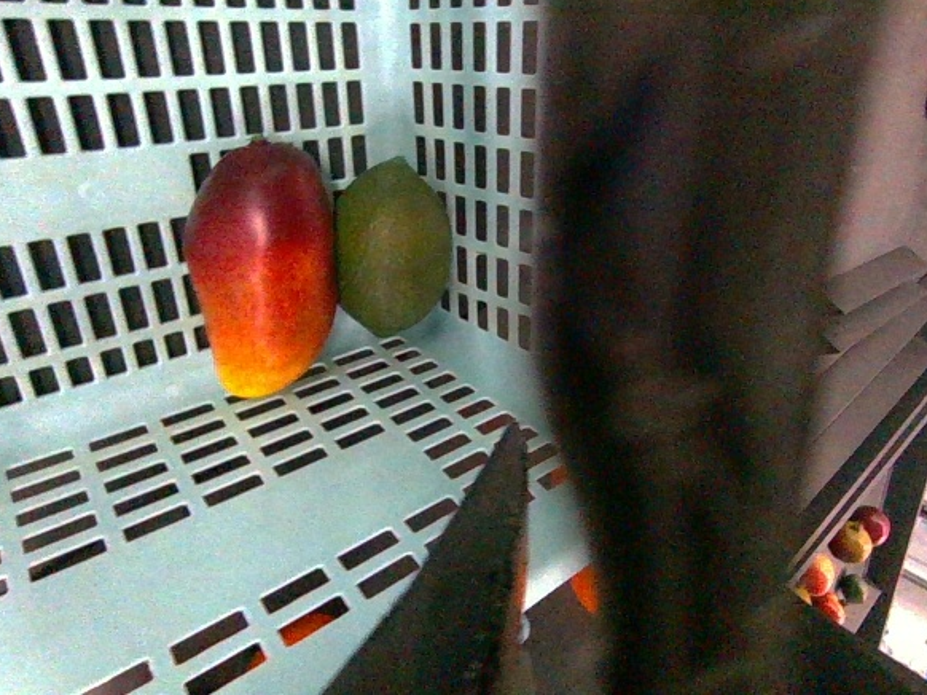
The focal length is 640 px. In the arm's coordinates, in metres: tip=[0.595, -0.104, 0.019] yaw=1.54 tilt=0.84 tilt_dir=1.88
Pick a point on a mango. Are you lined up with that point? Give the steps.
Mango: pixel (263, 265)
Spot straight below the gripper: (91, 242)
Gap right in the picture ≈ 0.049 m
Gap up in the picture ≈ -0.007 m
Picture right, in the arm's axes = (cos(yaw), sin(yaw)) = (cos(1.54), sin(1.54)) = (0.031, 1.000)
Picture up, in the arm's axes = (-sin(yaw), cos(yaw)) = (-1.000, 0.031)
Move = gap right · picture right + gap up · picture up = 0.049 · (0.031, 1.000) + (-0.007) · (-1.000, 0.031) = (0.009, 0.049) m
Goal = tip + move = (0.595, -0.104) + (0.009, 0.049) = (0.604, -0.055) m
Distance to move = √(0.009² + 0.049²) = 0.050 m
Lined up (within 0.02 m)? 0.050 ≥ 0.02, so no
